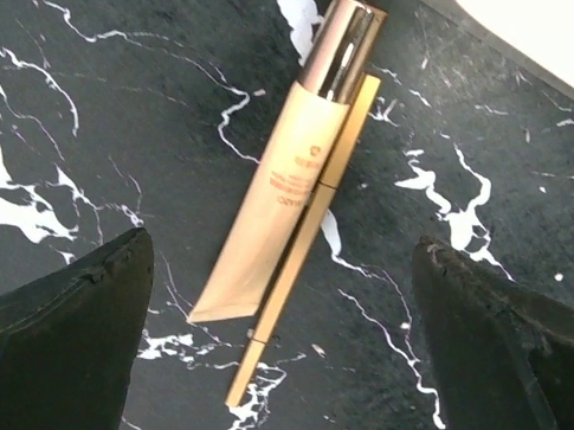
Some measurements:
Prompt: Please tell me the depth of the gold-tan tube near [328, 85] as seen from the camera. [cm] Leave out the unit.
Response: 15.0

Prompt: How wide does the gold-tan tube near [328, 85] measure, in cm? Leave out the unit.
Response: 1.9

